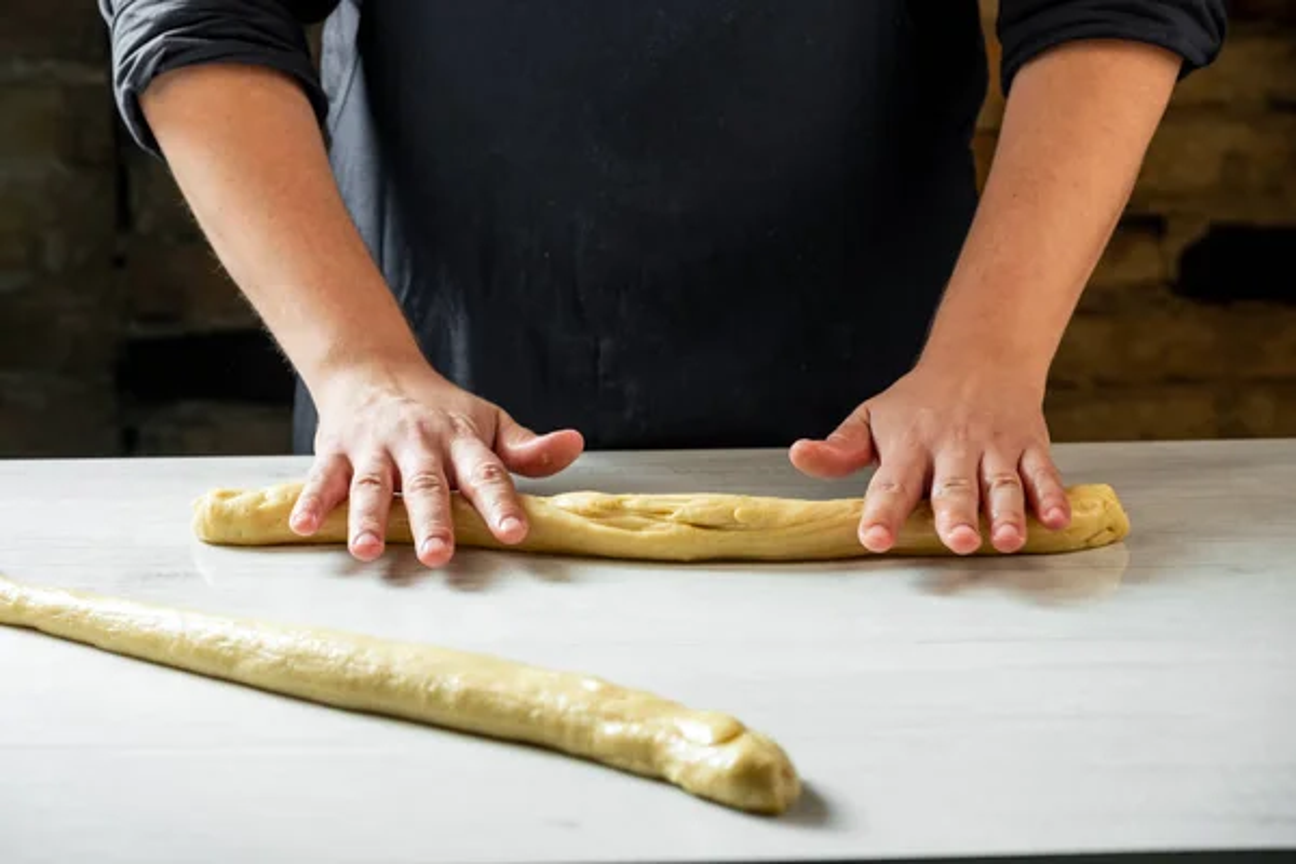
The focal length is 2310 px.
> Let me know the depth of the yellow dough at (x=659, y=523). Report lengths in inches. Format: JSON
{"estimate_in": 51.5}
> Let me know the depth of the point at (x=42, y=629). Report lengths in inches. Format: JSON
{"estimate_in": 47.1}
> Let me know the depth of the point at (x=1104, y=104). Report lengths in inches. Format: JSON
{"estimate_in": 58.6}
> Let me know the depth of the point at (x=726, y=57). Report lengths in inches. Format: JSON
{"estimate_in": 62.2}
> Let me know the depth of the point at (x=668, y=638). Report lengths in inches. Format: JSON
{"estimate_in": 46.6}
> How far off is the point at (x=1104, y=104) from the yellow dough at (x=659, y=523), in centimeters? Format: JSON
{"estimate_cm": 42.9}
